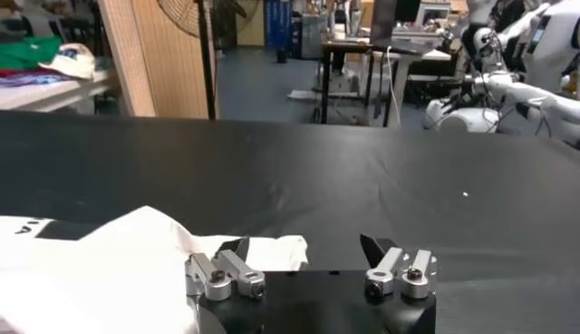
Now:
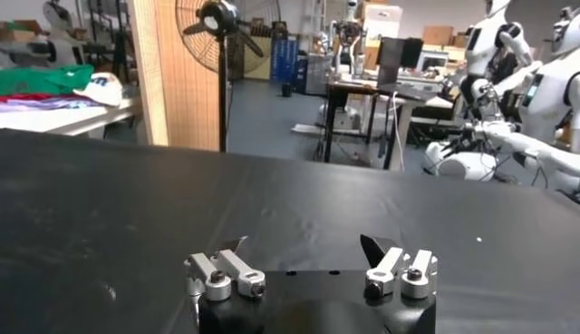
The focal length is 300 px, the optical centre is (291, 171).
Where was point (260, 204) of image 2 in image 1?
[228, 170]
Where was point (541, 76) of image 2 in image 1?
[548, 18]
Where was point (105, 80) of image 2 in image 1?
[75, 51]
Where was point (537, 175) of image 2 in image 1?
[540, 127]
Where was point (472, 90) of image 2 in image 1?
[474, 41]
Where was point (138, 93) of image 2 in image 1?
[112, 64]
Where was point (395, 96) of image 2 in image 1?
[389, 51]
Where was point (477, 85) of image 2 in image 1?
[479, 35]
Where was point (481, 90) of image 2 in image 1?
[484, 40]
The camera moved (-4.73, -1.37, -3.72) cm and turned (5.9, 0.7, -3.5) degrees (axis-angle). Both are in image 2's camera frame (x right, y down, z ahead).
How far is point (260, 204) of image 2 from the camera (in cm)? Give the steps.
Same point in image 1: (228, 170)
Lens distortion: small
Corrected for the turn = (228, 170) rotated by (-5.9, -0.7, 3.5) degrees = (223, 197)
Parallax in x = 223 - 260 = -37 px
Pixels from centre = 223 - 291 = -68 px
Depth = (focal length * move right - pixels from centre * move ahead) / parallax = (300 * (-4.73) - (-68) * (-3.72)) / (-37) = (-1419 - 252.96) / (-37) = -1671.96 / (-37) = 45.2 cm
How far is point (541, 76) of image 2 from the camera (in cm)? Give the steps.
Same point in image 1: (548, 18)
Lens distortion: small
Corrected for the turn = (548, 18) rotated by (-5.9, -0.7, 3.5) degrees = (539, 71)
Parallax in y = 71 - 76 = -5 px, too small to triangulate
Depth ≈ 141.9 cm
